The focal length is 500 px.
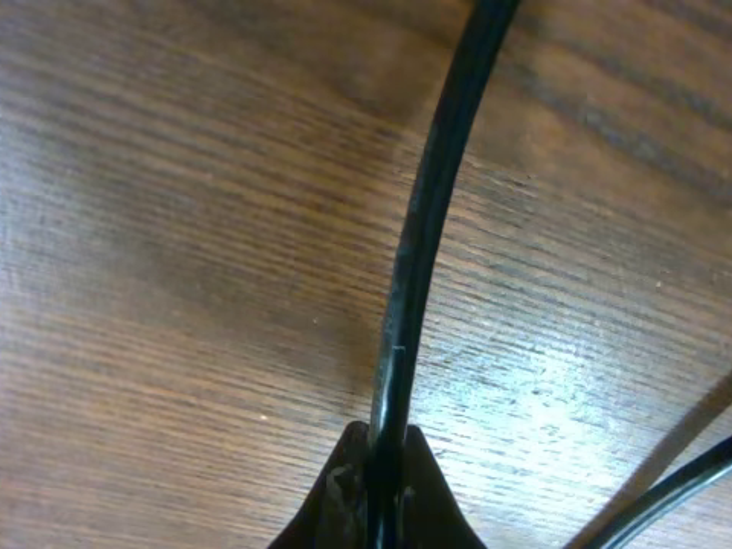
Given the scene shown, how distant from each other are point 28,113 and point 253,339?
52 millimetres

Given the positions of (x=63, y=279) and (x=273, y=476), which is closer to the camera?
(x=63, y=279)

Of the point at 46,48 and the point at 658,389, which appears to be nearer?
the point at 46,48

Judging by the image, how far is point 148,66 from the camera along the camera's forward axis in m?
0.076

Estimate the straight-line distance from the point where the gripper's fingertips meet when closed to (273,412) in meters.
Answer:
0.026

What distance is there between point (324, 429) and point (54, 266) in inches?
2.37

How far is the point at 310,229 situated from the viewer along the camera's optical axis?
0.087 meters

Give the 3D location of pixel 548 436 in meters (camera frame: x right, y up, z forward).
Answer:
(0.042, -0.037, 0.111)

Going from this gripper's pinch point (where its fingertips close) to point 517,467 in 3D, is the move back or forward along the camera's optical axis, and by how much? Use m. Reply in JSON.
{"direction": "forward", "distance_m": 0.020}

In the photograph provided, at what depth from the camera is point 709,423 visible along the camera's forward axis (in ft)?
0.364

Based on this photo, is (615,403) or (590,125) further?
(615,403)

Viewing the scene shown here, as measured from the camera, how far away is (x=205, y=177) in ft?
0.273

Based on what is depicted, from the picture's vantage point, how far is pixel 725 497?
0.402 ft

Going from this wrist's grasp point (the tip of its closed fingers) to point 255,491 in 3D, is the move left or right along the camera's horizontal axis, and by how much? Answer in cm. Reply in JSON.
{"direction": "left", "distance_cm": 3.0}

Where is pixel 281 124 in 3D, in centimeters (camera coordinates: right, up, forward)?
(-1.3, 2.4, 8.0)

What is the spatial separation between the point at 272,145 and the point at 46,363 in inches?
2.46

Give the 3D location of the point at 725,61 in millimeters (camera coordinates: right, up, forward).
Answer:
(58, 35, 77)

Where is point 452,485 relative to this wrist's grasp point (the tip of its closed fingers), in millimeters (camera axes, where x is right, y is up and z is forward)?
(16, -16, 21)

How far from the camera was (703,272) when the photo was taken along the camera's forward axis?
9.3 cm

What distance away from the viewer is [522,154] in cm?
8.3

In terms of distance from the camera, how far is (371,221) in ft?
0.286

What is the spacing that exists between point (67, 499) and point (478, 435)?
0.307 ft

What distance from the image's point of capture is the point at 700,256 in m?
0.092

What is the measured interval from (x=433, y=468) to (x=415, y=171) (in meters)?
0.048

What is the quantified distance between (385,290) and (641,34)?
60 millimetres
